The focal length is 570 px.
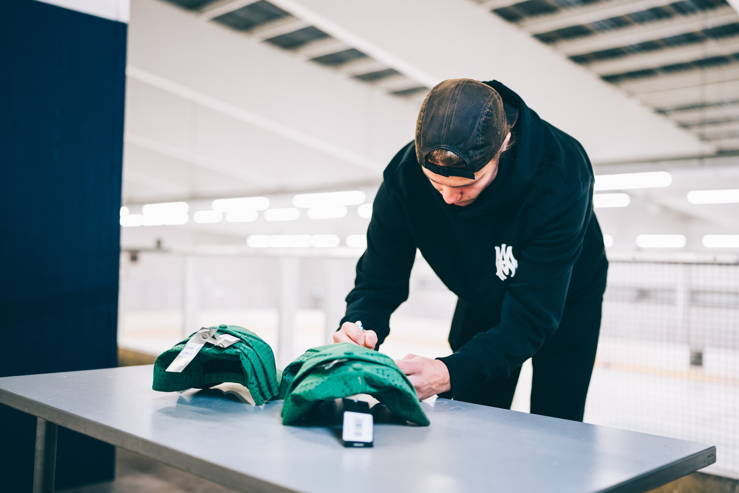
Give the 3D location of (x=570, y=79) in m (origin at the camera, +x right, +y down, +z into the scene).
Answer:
(2.28, -1.89, 6.43)

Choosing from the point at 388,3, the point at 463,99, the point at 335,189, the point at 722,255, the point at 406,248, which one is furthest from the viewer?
the point at 335,189

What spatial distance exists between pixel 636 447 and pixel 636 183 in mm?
5240

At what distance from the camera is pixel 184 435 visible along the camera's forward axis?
2.86ft

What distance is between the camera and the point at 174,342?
447cm

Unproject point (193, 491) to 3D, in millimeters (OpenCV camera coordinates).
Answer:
(-712, 988, 2289)

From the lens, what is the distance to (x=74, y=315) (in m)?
2.15

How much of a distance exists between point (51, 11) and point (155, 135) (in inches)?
309

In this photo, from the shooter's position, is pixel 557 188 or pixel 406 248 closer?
pixel 557 188

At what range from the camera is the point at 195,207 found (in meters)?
8.04

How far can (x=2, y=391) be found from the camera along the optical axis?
1.13 m

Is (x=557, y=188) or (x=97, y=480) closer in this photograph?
(x=557, y=188)

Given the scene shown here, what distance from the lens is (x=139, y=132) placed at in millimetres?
9500

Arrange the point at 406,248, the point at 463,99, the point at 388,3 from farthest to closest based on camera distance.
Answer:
the point at 388,3 > the point at 406,248 > the point at 463,99

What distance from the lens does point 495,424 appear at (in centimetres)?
101

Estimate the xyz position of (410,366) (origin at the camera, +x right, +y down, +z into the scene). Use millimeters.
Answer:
(78, 229, 1084)

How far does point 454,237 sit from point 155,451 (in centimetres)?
86

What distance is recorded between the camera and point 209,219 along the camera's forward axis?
40.3 feet

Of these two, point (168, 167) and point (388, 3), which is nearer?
point (388, 3)

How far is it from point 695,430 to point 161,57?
6065mm

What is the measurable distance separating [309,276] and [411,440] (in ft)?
9.14

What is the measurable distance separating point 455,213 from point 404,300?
34 centimetres

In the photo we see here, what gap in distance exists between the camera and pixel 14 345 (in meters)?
2.00
